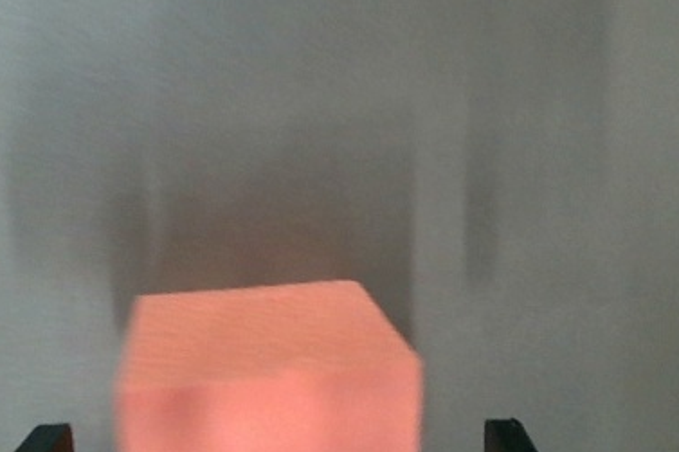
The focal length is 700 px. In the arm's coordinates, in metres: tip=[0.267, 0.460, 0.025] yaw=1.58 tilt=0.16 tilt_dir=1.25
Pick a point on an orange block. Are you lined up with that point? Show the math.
Orange block: at (269, 402)
Where the gripper would land: (280, 429)
Offset right in the image: about -0.004 m
Offset up in the image: about 0.023 m
Image right, in the arm's axes = (cos(yaw), sin(yaw)) = (cos(1.58), sin(1.58)) = (-0.009, 1.000)
Image up, in the arm's axes = (-sin(yaw), cos(yaw)) = (-1.000, -0.009)
Move = offset right * image right + offset up * image up = -0.004 * (-0.009, 1.000) + 0.023 * (-1.000, -0.009) = (-0.023, -0.004) m
Target = tip + move = (0.267, 0.460) + (-0.023, -0.004) = (0.244, 0.456) m
Distance to move = sqrt((-0.023)^2 + (-0.004)^2) = 0.023 m
Lined up (within 0.02 m)? 0.023 >= 0.02, so no
